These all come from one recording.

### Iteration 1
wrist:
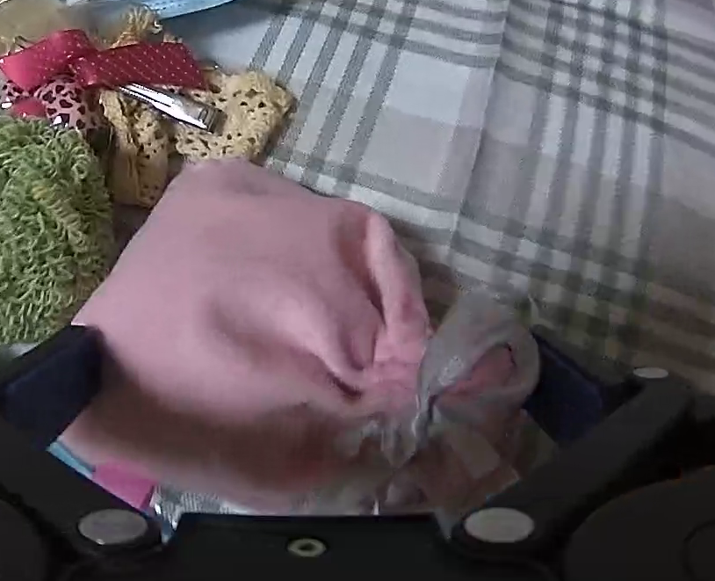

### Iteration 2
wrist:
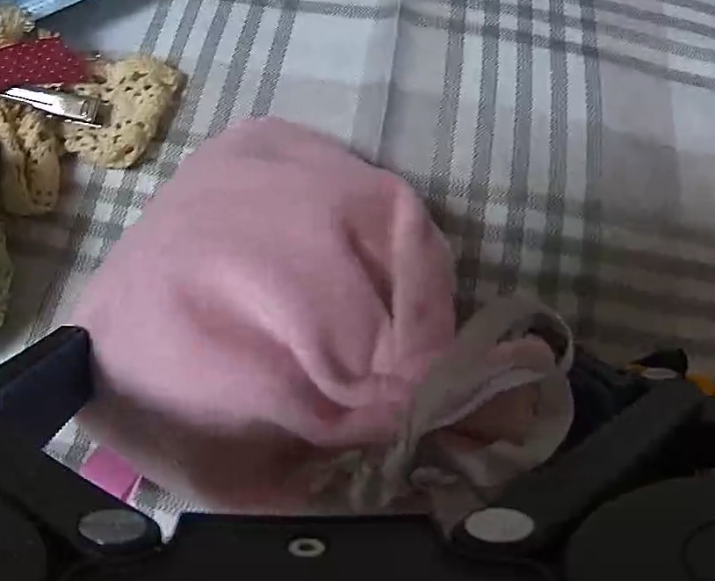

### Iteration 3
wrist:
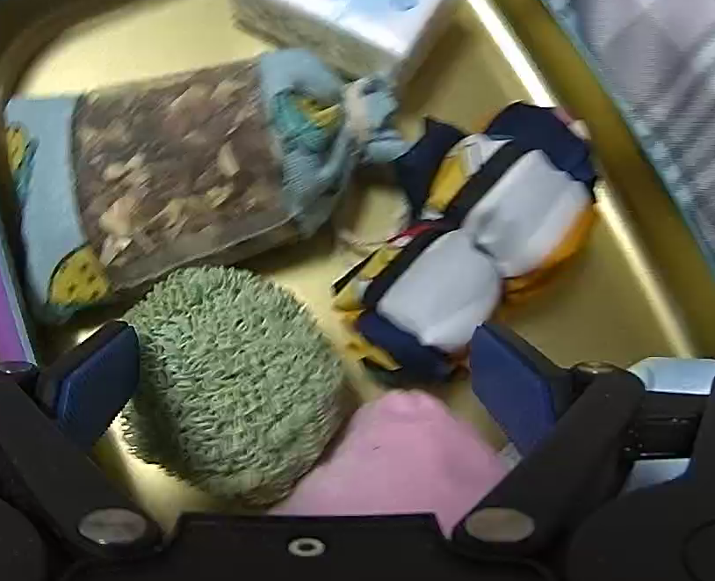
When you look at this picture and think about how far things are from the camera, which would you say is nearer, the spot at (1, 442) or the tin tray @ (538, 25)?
The spot at (1, 442)
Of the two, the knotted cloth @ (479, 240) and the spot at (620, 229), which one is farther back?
The spot at (620, 229)
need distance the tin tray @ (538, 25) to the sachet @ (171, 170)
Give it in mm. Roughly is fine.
~141 millimetres
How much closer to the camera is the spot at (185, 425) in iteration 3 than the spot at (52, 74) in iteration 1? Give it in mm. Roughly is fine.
27 millimetres
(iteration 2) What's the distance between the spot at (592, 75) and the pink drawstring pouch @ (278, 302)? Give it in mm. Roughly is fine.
~120 millimetres
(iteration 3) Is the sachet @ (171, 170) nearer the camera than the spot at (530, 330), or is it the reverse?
The sachet @ (171, 170)
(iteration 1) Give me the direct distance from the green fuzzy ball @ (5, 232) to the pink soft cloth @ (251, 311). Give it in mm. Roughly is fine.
~62 millimetres
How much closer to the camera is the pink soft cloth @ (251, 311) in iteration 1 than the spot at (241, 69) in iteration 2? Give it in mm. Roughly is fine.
55 millimetres
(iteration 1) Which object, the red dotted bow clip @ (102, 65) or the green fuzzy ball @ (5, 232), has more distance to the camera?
The red dotted bow clip
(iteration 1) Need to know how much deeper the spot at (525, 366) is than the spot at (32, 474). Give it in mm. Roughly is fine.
~54 millimetres
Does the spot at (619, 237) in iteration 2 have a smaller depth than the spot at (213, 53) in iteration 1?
Yes
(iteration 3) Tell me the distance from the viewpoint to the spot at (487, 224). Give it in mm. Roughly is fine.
~178 millimetres
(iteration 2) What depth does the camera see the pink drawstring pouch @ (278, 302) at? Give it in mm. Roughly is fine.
~120 millimetres
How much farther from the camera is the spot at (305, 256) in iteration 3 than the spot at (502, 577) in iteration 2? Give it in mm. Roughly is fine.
150 millimetres
